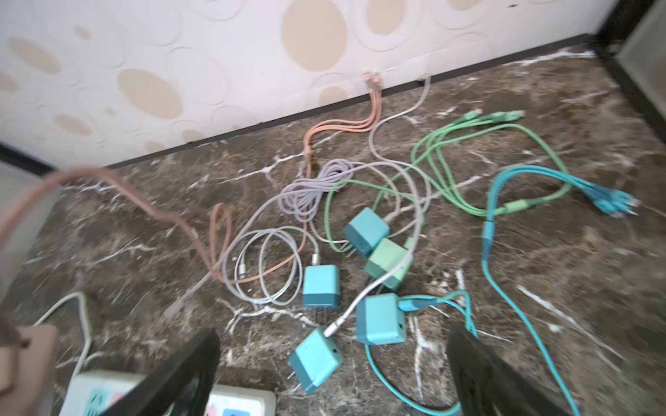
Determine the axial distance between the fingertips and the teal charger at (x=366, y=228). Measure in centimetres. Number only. 17.9
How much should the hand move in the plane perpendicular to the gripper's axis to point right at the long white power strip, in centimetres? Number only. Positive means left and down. (30.4, 24.7)
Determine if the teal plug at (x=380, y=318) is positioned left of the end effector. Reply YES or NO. NO
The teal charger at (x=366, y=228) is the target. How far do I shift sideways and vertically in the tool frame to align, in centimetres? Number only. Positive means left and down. (-4.4, 6.4)
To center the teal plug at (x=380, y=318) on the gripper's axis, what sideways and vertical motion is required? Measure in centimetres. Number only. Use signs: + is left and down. (-5.0, 11.3)
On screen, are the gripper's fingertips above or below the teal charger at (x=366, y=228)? below
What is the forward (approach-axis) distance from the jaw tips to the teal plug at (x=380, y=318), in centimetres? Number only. 10.0
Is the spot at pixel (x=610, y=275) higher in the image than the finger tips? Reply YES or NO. YES
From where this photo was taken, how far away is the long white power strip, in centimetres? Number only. 30.3
